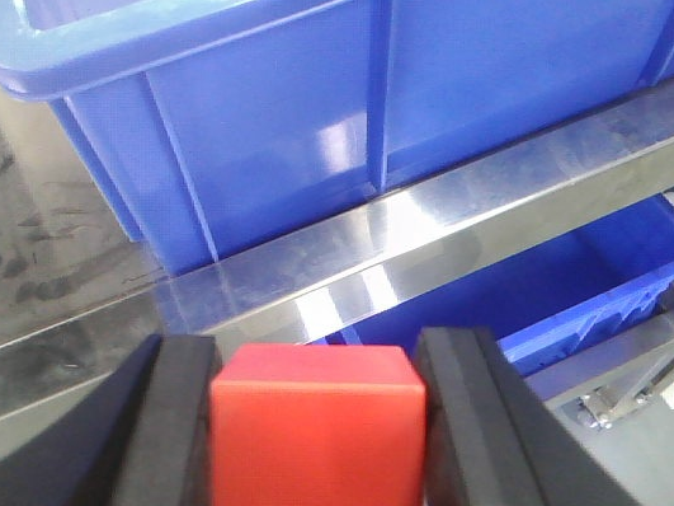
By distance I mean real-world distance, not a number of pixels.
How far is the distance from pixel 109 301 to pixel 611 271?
0.756 meters

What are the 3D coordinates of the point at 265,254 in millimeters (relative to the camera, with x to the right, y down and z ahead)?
(-38, 1, 331)

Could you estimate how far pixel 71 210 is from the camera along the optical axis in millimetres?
374

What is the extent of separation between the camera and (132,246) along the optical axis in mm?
357

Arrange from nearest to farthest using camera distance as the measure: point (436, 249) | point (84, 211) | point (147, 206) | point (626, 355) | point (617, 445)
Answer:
point (147, 206) → point (436, 249) → point (84, 211) → point (626, 355) → point (617, 445)

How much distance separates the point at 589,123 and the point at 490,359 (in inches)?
11.93

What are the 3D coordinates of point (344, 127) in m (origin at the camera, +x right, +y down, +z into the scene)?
(0.004, -0.061, 0.301)

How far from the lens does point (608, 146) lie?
1.178 ft

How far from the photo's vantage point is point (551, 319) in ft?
2.263

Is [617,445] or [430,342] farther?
[617,445]

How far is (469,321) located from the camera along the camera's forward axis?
0.874 meters

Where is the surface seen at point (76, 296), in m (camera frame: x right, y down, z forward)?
(-0.142, 0.024, 0.341)

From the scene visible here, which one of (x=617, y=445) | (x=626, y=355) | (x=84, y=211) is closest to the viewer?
(x=84, y=211)

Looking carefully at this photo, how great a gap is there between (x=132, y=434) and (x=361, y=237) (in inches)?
9.97

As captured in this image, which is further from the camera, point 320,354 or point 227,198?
point 227,198

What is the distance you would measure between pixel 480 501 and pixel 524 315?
83.0 cm

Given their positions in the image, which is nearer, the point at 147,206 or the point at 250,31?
the point at 250,31

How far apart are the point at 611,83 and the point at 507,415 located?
0.340 m

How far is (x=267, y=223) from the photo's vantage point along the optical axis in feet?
1.087

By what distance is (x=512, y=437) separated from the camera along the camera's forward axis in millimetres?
86

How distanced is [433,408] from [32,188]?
14.07 inches

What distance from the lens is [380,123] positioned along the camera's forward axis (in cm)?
30.6

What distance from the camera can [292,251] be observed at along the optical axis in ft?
1.089
